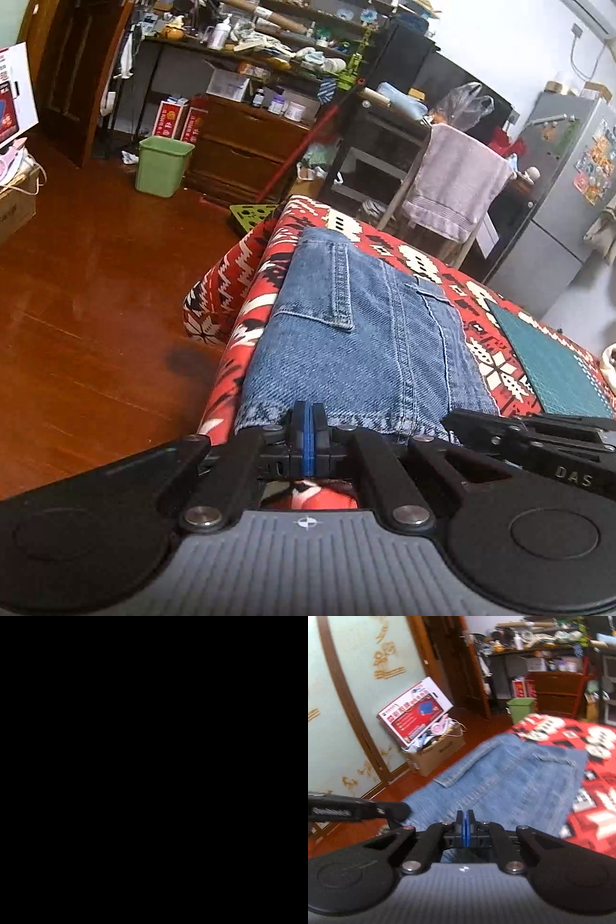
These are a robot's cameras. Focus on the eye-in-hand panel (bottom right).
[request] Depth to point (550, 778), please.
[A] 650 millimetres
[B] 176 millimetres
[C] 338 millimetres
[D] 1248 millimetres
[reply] [B]
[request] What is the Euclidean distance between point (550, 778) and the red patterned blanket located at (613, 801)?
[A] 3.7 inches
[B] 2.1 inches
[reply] [A]
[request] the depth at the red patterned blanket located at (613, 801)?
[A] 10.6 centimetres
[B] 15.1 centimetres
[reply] [B]
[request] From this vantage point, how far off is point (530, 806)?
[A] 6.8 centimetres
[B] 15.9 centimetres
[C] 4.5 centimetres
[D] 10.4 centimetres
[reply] [B]
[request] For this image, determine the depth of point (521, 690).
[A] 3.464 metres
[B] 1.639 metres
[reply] [B]
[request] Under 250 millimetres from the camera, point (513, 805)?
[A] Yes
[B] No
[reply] [A]
